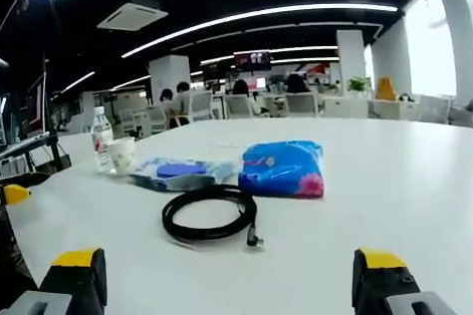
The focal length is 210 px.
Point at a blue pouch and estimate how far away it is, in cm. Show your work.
Position in the image: (282, 169)
Edge pixels: (281, 141), (281, 195)
Size in the image = 195 - 141 = 54 px
Real size ~ 8.4 cm
Distance = focal length * real size / size in the image = 210 * 8.4 / 54 = 32.7 cm
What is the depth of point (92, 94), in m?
4.692
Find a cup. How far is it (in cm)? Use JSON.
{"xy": [120, 148], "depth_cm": 44.6}
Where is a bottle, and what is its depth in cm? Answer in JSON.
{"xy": [101, 129], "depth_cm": 47.8}
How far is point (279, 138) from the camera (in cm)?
64.8
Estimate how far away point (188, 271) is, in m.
0.185
